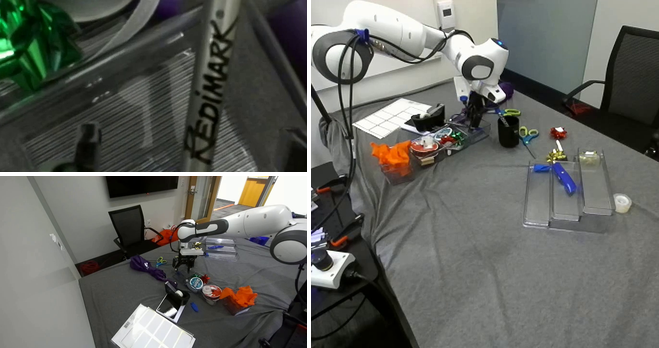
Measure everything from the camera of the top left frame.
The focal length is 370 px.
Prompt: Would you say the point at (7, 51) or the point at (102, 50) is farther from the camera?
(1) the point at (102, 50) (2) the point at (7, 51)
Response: 1

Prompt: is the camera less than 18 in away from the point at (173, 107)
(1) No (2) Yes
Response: 2

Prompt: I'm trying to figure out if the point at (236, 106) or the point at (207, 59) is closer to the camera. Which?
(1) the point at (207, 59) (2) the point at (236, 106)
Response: 1

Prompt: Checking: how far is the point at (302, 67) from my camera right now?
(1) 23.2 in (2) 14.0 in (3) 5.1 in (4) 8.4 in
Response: 4

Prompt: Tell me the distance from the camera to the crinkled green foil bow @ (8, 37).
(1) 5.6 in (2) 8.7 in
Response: 1

